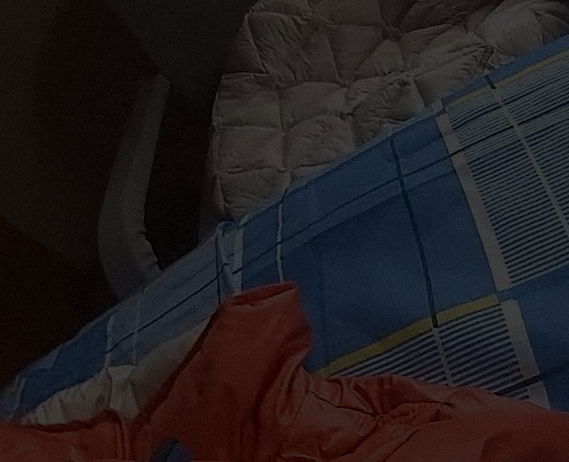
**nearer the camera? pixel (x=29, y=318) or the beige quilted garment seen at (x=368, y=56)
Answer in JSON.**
{"estimate": "beige quilted garment seen at (x=368, y=56)"}

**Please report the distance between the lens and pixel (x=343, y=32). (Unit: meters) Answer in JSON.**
{"estimate_m": 0.721}

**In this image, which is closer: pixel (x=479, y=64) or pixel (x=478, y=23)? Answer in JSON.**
{"estimate": "pixel (x=479, y=64)"}

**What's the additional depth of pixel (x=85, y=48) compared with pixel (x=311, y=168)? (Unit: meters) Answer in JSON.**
{"estimate_m": 0.650}

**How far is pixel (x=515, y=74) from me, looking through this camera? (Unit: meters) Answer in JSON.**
{"estimate_m": 0.335}

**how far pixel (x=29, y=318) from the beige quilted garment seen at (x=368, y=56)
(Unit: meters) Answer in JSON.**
{"estimate_m": 1.327}

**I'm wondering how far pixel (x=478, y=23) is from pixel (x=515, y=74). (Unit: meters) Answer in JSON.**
{"estimate_m": 0.310}

